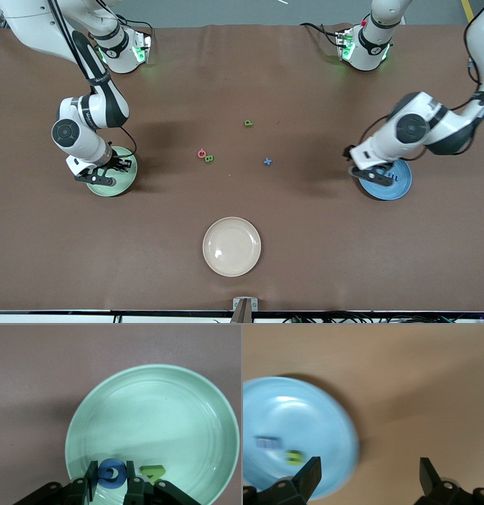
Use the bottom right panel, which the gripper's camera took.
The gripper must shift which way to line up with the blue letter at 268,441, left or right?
Left.
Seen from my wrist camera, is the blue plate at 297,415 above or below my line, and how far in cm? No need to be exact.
Up by 4 cm.
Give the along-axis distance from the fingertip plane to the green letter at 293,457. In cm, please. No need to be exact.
About 10 cm.
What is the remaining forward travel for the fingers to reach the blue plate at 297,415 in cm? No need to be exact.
About 9 cm.
